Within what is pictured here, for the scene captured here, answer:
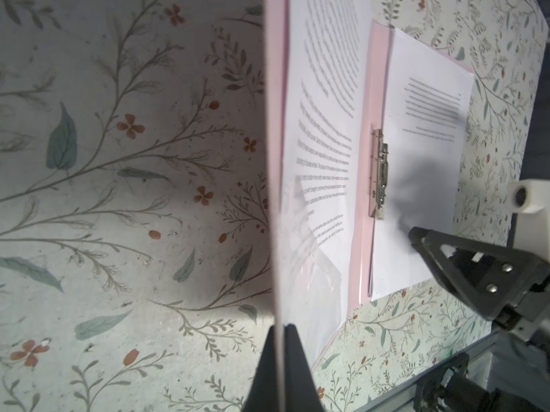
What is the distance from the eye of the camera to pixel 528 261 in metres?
0.19

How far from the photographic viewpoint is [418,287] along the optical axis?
36.6 centimetres

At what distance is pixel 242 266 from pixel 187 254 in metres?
0.05

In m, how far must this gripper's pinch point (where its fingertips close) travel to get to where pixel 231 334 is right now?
0.13

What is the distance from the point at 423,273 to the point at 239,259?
315mm

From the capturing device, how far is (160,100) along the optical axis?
15.8 centimetres

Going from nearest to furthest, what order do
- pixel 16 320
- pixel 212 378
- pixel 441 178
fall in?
1. pixel 16 320
2. pixel 212 378
3. pixel 441 178

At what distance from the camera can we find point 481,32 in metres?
0.37

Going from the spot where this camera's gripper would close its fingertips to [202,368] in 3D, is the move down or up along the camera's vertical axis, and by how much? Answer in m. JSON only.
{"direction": "down", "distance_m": 0.079}

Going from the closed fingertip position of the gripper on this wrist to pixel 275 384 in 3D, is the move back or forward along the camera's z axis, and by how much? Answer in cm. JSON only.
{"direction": "back", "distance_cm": 2.9}

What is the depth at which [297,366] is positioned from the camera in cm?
7.1

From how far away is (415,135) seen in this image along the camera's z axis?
11.98 inches

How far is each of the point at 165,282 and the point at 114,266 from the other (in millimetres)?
34

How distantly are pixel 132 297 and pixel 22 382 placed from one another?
6.7cm

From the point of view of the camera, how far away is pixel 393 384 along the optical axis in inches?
14.33

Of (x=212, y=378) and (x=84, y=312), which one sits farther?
(x=212, y=378)

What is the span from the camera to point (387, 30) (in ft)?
0.84

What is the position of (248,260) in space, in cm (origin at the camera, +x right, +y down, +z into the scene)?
(-2.4, 4.5, 20.6)

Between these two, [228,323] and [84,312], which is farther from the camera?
[228,323]

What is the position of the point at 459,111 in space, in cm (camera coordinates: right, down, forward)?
(29.0, -14.0, 35.7)

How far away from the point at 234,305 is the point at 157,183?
115 mm

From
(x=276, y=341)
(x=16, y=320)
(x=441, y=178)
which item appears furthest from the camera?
(x=441, y=178)

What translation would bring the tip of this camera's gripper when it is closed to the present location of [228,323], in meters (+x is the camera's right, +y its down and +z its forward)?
(-0.043, 0.045, 0.111)

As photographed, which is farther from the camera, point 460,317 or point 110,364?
point 460,317

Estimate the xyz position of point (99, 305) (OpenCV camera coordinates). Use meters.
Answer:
(-0.116, 0.061, 0.156)

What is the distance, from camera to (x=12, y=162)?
12.9cm

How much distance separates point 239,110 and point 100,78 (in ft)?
0.29
